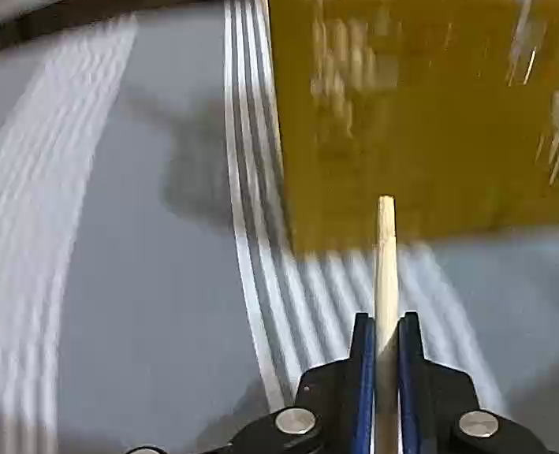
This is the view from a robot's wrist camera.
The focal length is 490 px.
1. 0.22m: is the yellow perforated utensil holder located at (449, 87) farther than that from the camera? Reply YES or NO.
NO.
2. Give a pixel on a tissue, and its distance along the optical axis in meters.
Tissue not found.
